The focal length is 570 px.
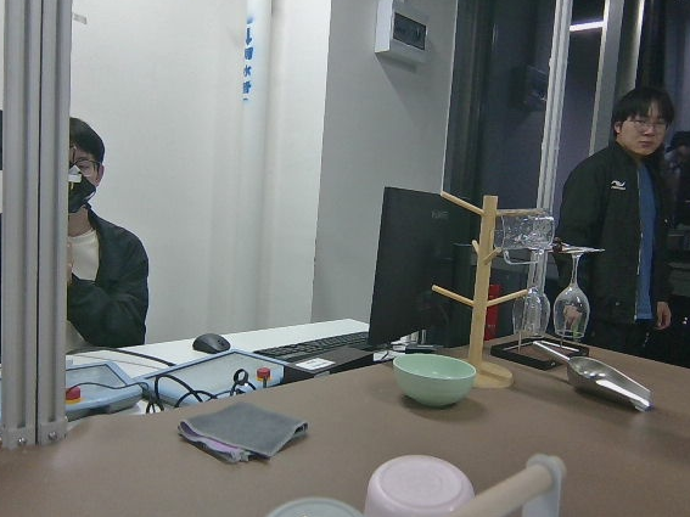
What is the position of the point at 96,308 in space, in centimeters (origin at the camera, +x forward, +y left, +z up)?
(149.3, 65.1, -13.1)

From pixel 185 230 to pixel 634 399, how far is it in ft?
7.545

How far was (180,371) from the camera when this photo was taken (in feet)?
3.995

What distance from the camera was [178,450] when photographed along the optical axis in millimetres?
676

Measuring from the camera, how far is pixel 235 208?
2.803 metres

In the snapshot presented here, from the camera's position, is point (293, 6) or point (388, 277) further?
point (293, 6)

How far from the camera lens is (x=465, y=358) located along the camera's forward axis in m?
1.179

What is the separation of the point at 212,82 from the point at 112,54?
0.484 m

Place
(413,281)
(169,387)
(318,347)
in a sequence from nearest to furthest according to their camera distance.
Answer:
1. (169,387)
2. (413,281)
3. (318,347)

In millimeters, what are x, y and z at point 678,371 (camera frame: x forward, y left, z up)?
(1202, -718, -244)

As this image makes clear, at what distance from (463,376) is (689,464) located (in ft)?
1.090

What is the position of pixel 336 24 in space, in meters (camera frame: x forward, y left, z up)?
(2.543, 0.038, 1.040)

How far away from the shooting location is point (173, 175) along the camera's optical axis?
107.72 inches

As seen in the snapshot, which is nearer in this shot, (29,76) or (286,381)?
(29,76)

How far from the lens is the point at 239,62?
287.1cm

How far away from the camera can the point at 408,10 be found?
277.7 centimetres

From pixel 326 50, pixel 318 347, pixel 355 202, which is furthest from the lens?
pixel 355 202

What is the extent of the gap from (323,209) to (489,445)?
196.4 cm

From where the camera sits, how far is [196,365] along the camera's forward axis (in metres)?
1.262

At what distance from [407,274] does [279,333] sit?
629 mm

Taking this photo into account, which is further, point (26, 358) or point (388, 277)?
point (388, 277)

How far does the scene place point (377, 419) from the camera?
816mm

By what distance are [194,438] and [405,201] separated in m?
0.662
